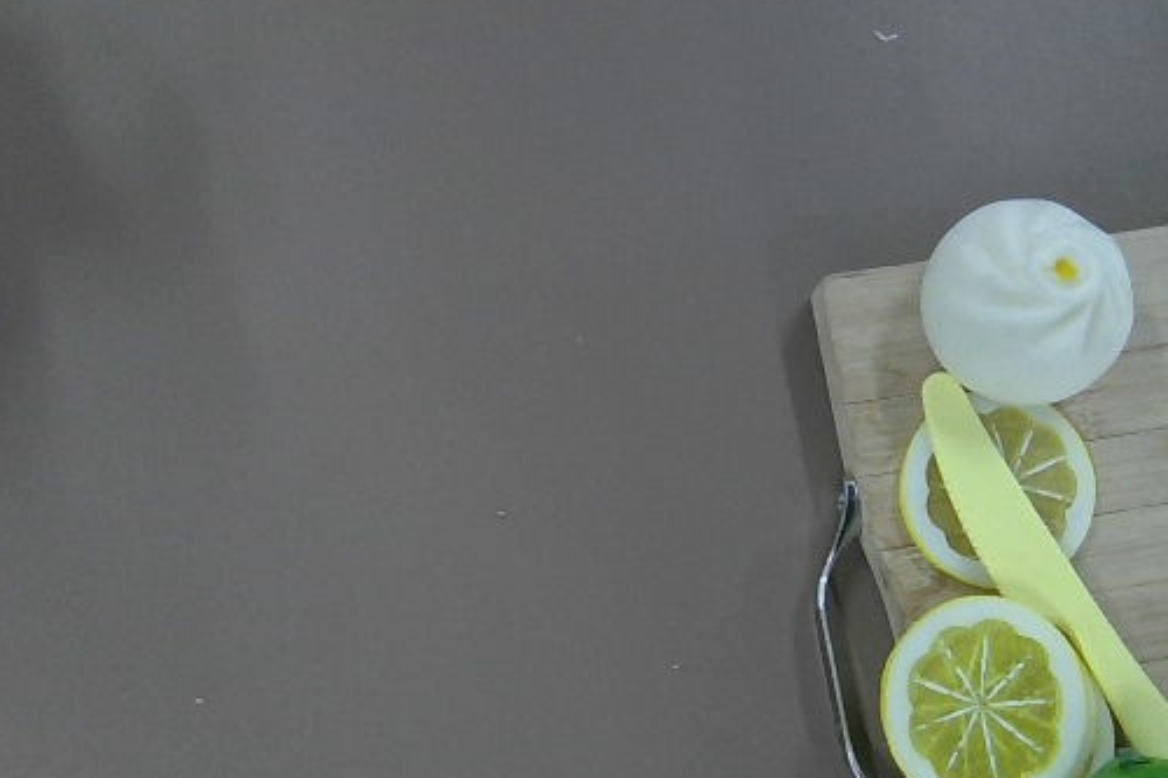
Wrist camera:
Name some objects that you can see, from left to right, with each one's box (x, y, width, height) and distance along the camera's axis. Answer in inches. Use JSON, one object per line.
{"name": "lemon slice", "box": [899, 395, 197, 194], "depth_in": 12.7}
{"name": "white plastic object", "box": [920, 199, 213, 205], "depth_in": 11.6}

